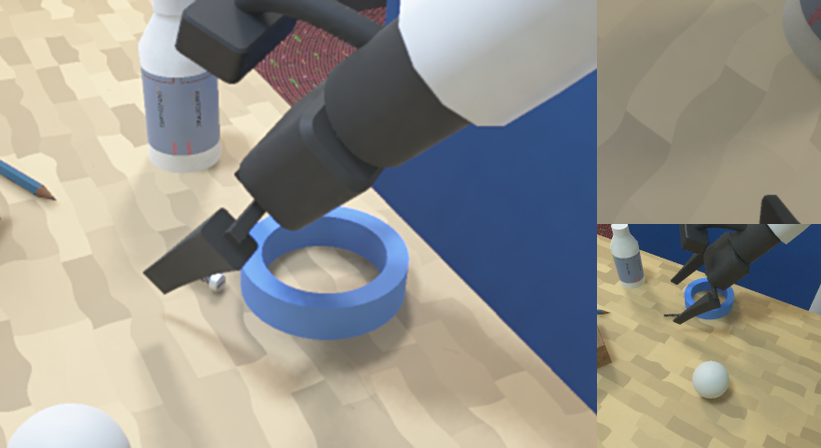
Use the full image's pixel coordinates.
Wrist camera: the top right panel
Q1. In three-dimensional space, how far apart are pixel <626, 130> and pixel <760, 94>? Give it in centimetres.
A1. About 5.4 centimetres.

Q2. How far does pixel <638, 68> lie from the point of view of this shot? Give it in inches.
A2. Pixel <638, 68> sits about 7.6 inches away.

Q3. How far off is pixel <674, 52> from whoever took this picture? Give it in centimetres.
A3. I'd estimate 20.0 centimetres.

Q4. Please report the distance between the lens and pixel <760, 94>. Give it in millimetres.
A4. I'd estimate 202 millimetres.

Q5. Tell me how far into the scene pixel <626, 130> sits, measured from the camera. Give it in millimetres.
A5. It's roughly 179 millimetres from the lens.

